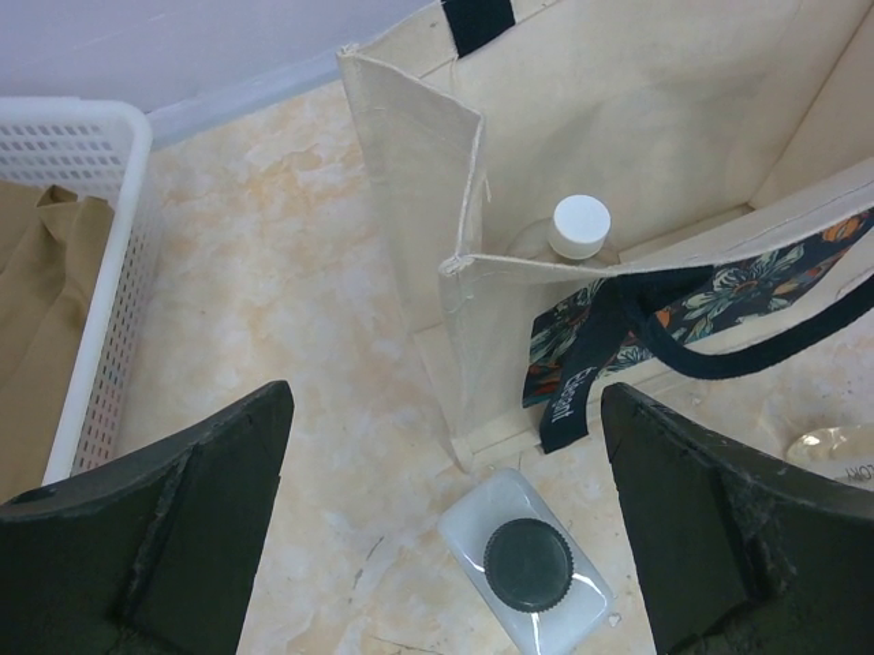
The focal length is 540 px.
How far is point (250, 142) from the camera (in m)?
0.513
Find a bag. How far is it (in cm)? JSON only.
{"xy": [615, 123], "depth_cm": 37.4}
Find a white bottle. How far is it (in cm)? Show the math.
Position in the image: (527, 564)
Opposite edges: (483, 598), (568, 536)
Size in the image = √((568 - 483)² + (598 - 536)²) = 105 px
True size ≈ 4.3 cm
Distance from the camera = focal length × true size / size in the image = 540 × 4.3 / 105 = 22.1 cm
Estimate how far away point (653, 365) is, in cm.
41.1
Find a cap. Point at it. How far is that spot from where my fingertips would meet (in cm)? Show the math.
Where the fingertips would meet: pixel (447, 397), depth ≈ 14.9 cm
Cap: pixel (581, 223), depth ≈ 27.8 cm
Forward = object depth - fingertip depth = 27.8 - 14.9 = 12.9 cm
Right of the fingertips ≈ 7.1 cm
Down from the fingertips ≈ -7.4 cm
Straight-line distance = √(forward² + right² + down²) = √(12.9² + 7.1² + (-7.4)²) = 16.5 cm
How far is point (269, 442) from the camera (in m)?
0.132
